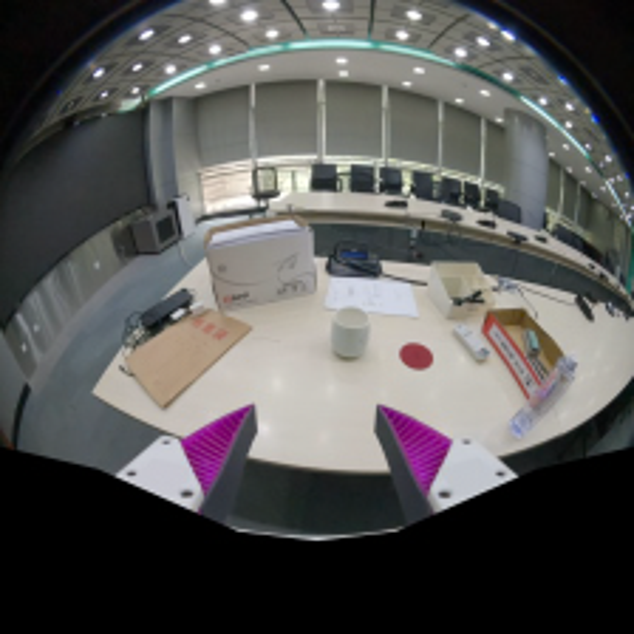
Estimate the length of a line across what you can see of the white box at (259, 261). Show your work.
Physical size ≈ 30.9 cm
Endpoints: (209, 271), (312, 251)
Size in the image = sqrt((312 - 209)^2 + (271 - 251)^2) = 105 px
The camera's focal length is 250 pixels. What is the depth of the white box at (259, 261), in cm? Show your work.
Depth = focal length * physical size / size in the image = 250 * 30.9 / 105 = 73.6 cm
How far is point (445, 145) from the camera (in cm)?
408.5
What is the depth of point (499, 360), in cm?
55.8
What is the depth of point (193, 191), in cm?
413.0
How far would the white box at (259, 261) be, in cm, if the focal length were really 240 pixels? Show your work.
Depth = focal length * physical size / size in the image = 240 * 30.9 / 105 = 70.6 cm
